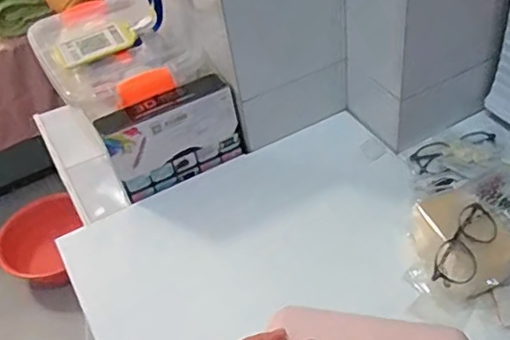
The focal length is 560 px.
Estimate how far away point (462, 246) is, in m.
0.682
